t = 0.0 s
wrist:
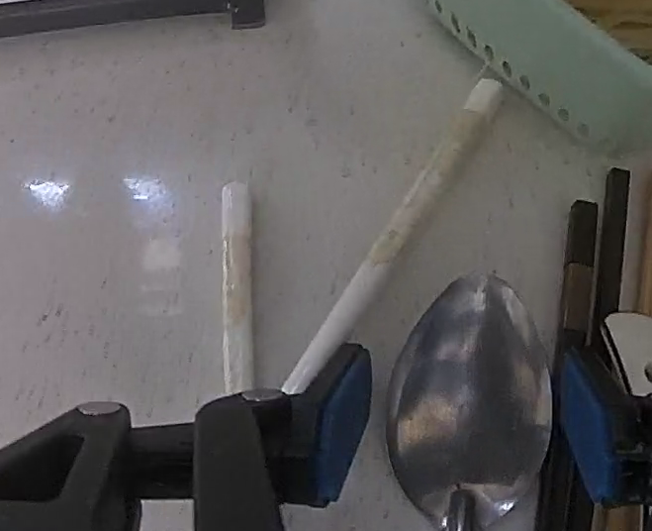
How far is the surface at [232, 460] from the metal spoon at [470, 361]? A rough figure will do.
8 cm
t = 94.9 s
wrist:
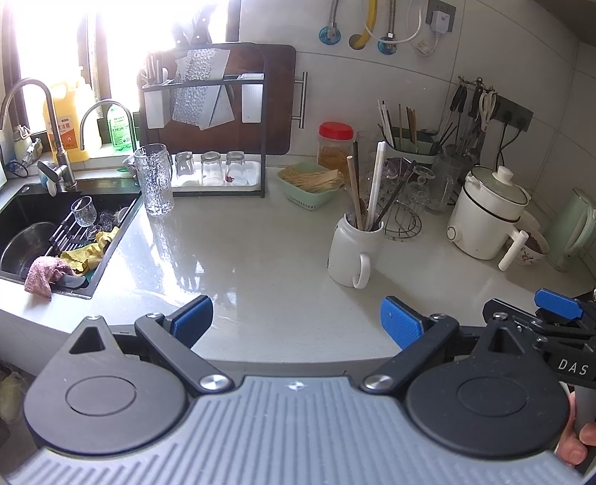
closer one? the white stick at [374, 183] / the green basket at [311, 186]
The white stick
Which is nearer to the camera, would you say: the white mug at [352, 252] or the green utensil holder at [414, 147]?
The white mug
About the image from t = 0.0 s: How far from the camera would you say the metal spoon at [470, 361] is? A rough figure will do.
15 cm
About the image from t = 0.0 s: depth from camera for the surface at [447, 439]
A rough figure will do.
16 cm
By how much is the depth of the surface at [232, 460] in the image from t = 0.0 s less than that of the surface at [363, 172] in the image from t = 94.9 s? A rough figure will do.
68 cm
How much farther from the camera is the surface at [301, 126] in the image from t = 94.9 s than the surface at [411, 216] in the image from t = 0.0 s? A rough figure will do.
51 cm
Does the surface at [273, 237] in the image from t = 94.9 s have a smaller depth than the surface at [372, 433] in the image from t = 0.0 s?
No
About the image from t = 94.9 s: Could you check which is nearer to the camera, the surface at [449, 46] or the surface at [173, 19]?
The surface at [173, 19]
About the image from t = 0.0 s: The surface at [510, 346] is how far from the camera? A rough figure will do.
15 cm
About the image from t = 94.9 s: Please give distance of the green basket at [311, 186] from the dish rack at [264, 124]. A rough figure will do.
19 cm
